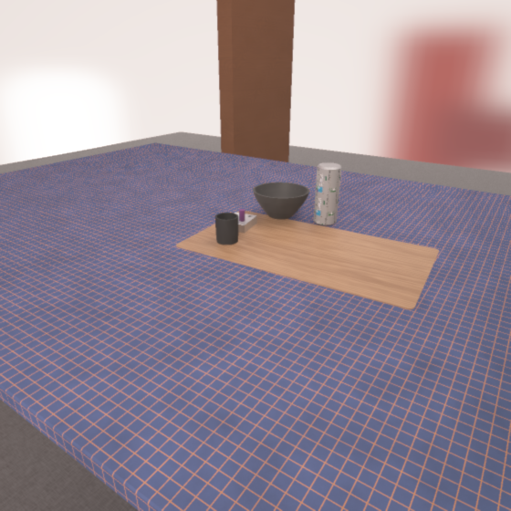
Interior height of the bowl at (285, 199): 56mm
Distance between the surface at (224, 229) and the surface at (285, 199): 173mm
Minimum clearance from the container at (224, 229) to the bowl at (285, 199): 107mm
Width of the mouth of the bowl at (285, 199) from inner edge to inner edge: 124mm
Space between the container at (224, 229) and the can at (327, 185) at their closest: 197mm
